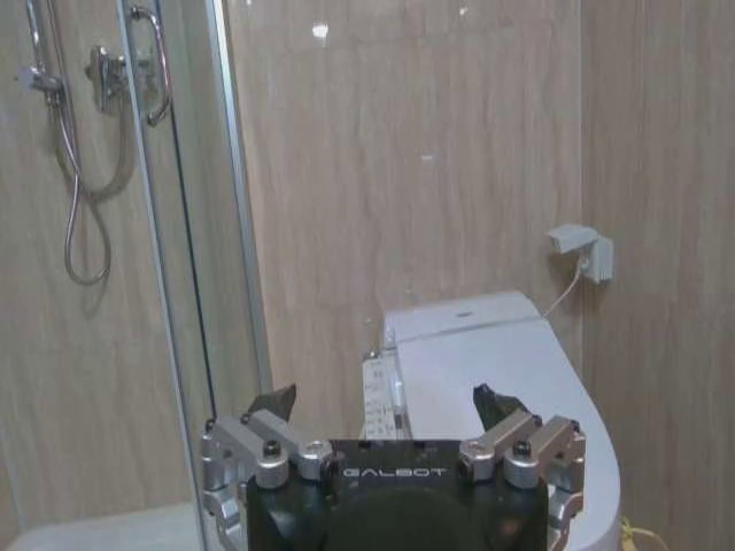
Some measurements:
> Distance between point [194, 287] and the lid near [505, 356] please
(in cm) No need to be exact.
about 72 centimetres
> distance camera point [279, 240]
(in cm) No need to be exact.
about 117 centimetres
> What's the depth of the lid near [505, 356] in this frame in cm? No need to be exact.
about 85 centimetres
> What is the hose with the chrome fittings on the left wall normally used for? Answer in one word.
Showering
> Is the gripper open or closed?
The gripper is open.
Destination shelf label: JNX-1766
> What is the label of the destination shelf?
JNX-1766
> How far off is point [210, 177] from whoever took this picture in cm? No need to be exact.
about 106 centimetres
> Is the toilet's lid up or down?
It is down.
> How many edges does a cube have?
Twelve edges
